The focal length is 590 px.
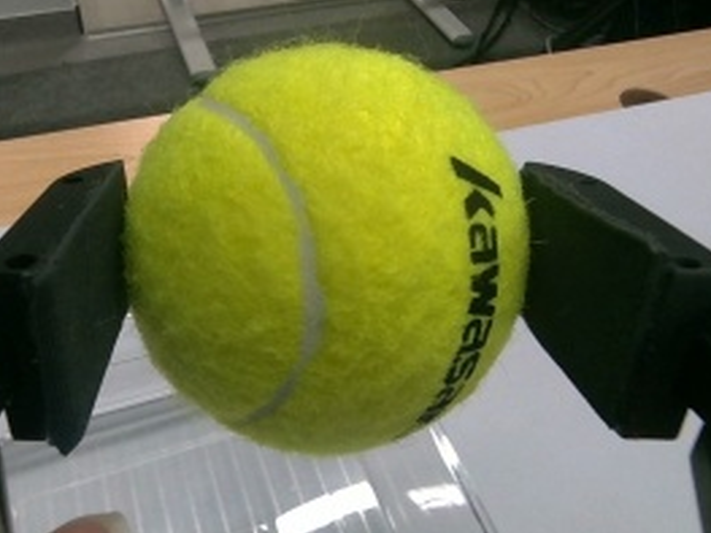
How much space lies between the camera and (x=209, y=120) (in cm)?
7.2

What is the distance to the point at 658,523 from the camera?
0.25 metres

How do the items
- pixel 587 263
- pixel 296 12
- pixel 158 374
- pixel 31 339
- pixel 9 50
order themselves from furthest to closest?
pixel 296 12 → pixel 9 50 → pixel 158 374 → pixel 587 263 → pixel 31 339

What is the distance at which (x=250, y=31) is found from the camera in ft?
5.58

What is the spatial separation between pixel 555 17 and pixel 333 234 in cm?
209.1

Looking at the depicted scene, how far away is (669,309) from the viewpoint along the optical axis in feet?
0.26

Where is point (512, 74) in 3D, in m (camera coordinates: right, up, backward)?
(0.127, 0.158, -0.499)

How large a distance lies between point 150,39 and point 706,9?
4.507 feet

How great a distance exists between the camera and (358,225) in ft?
0.22

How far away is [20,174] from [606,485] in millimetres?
358

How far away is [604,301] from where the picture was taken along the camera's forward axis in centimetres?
8.9

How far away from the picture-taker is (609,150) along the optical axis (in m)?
0.41

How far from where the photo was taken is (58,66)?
57.19 inches

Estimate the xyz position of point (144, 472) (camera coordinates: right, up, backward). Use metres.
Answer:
(-0.085, -0.082, -0.228)

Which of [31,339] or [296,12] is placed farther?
[296,12]

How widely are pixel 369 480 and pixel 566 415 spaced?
0.10 metres

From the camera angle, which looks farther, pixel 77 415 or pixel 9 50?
pixel 9 50

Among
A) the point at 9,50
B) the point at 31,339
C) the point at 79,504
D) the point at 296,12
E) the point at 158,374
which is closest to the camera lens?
the point at 31,339

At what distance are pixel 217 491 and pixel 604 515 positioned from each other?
0.16 meters

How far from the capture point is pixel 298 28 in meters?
1.76

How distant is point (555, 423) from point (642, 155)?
22.6cm

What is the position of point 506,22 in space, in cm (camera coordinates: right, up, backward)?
(47.0, 76.8, -189.8)

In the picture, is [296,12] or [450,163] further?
[296,12]
